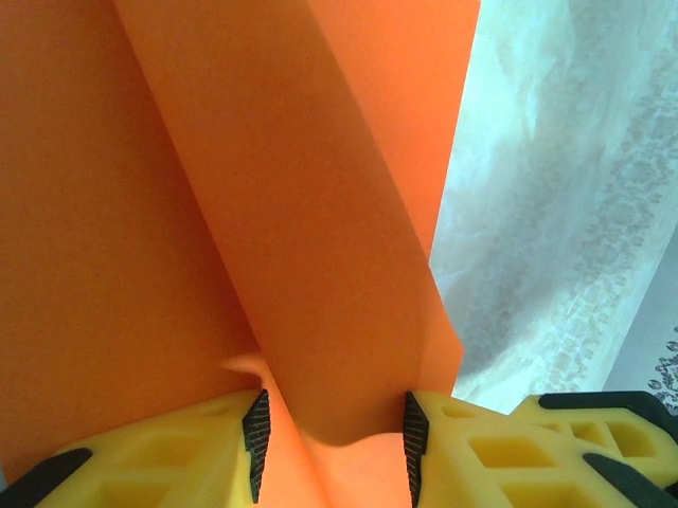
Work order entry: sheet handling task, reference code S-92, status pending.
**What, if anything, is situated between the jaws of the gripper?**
A folded or curled portion of an orange, paper-like sheet is between the jaws.

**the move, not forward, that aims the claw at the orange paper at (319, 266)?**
0.3 centimeters left, then 3.7 centimeters up

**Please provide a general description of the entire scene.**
Yellow gripper fingers with black ridged tips appear at the bottom of the view, around a curved section of an orange, paper-like sheet. Orange material fills most of the left and centre of the view. To the right are a pale, translucent-looking patterned surface and a light area bearing a dark decorative pattern.

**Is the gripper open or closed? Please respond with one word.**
Open

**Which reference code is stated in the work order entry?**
S-92

